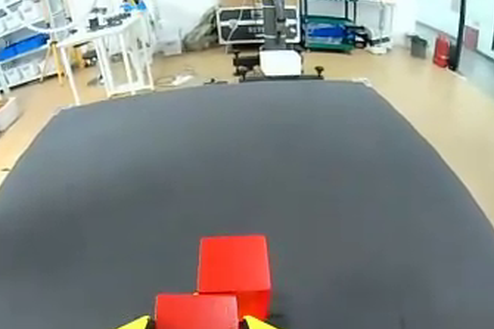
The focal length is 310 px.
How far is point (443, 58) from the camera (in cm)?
292.2
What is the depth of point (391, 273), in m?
0.244
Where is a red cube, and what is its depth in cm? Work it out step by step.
Location: (233, 261)
Endpoints: (198, 277), (269, 277)
Apparent size = 269 − 198 = 71 px
Physical size ≈ 3.0 cm
Distance from the camera = focal length × physical size ÷ apparent size = 310 × 3.0 ÷ 71 = 13.1 cm
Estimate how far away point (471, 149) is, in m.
1.636
